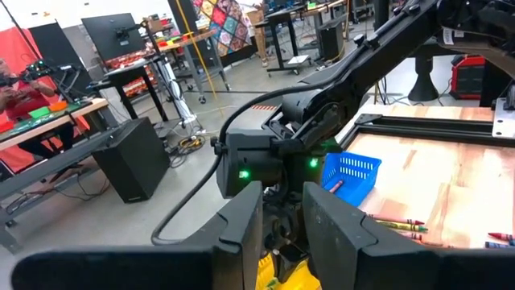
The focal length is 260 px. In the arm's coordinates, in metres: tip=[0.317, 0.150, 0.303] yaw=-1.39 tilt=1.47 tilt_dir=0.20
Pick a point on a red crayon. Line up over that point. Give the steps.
Red crayon: pixel (503, 237)
Where the gripper would land: below the image
Error right in the image: about 0.276 m
Error up in the image: about 0.187 m
Image right, in the arm's axes = (cos(yaw), sin(yaw)) = (cos(-1.39), sin(-1.39)) = (0.180, -0.984)
Image up, in the arm's axes = (-sin(yaw), cos(yaw)) = (0.984, 0.180)
Move = error right * image right + error up * image up = 0.276 * (0.180, -0.984) + 0.187 * (0.984, 0.180) = (0.234, -0.238) m
Target = tip + move = (0.317, 0.150) + (0.234, -0.238) = (0.551, -0.088) m
Distance to move = sqrt(0.234^2 + (-0.238)^2) = 0.334 m
Lined up before moving (within 0.02 m)? 0.334 >= 0.02, so no
